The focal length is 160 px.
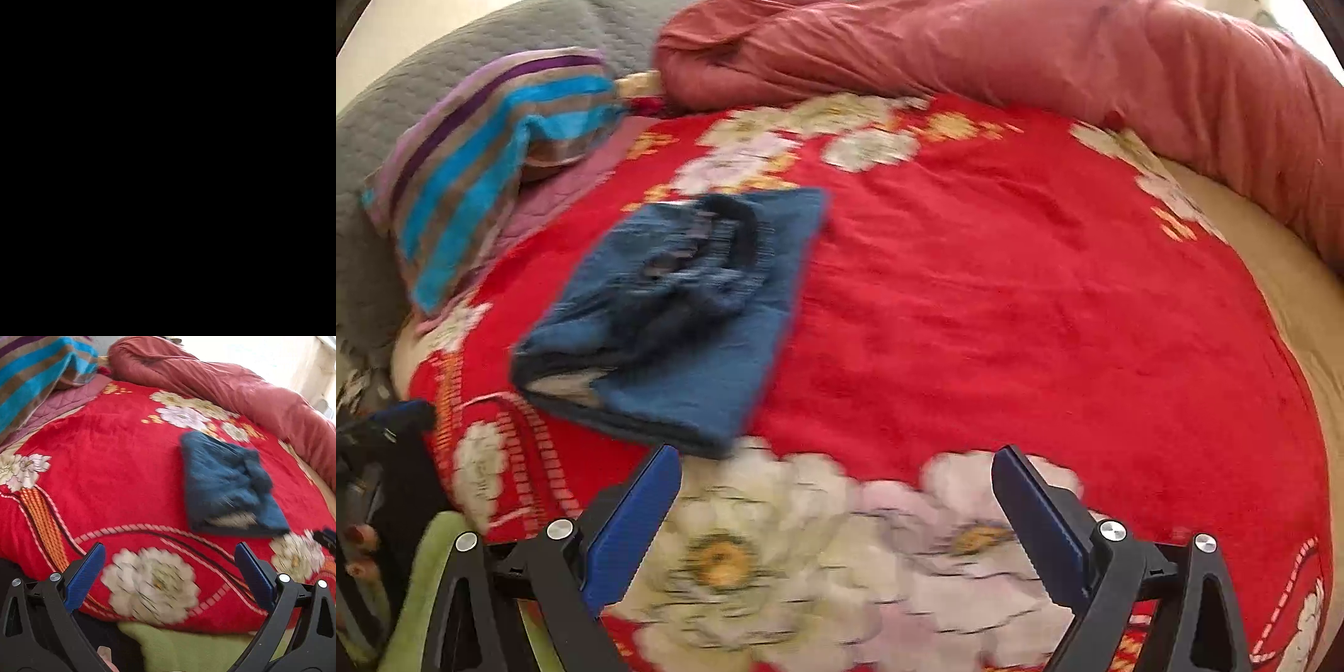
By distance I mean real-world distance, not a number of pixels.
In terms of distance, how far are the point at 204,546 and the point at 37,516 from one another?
21.1cm

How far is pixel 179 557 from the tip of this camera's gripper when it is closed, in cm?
4.9

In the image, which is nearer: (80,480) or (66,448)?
(80,480)

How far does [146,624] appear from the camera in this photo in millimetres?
132

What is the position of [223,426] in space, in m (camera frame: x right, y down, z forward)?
(0.177, -0.246, 0.443)

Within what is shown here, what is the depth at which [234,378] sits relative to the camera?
20.75 inches

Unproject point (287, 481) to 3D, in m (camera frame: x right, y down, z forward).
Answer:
(0.344, -0.065, 0.361)

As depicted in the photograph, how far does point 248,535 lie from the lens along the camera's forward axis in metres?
0.20

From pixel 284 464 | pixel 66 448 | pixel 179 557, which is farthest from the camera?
pixel 284 464

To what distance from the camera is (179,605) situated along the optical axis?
143 mm

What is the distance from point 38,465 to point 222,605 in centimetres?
33.2

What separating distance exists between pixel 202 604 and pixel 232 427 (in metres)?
0.52

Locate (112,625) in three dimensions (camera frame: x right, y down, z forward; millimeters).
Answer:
(-61, 134, 130)

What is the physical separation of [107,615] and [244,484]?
237mm

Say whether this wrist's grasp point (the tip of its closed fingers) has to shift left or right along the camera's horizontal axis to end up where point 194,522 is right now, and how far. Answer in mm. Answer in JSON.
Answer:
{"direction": "right", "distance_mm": 30}

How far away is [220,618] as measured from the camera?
142 millimetres

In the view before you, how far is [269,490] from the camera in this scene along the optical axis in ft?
0.69

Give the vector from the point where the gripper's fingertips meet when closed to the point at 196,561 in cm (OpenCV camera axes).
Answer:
(3.2, 3.3, 4.0)

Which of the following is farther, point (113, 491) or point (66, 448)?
point (66, 448)

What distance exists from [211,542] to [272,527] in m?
0.10

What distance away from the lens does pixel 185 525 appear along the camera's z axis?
0.20 meters

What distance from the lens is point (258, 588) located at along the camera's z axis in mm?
70

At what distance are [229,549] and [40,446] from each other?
0.38 metres

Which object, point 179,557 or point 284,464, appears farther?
point 284,464

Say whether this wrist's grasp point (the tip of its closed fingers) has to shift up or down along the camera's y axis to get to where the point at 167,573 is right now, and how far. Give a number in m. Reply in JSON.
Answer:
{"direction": "down", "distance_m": 0.041}

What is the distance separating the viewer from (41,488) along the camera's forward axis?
16.8cm

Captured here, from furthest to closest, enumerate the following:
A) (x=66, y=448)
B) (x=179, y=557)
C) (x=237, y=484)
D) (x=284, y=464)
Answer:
1. (x=284, y=464)
2. (x=66, y=448)
3. (x=237, y=484)
4. (x=179, y=557)
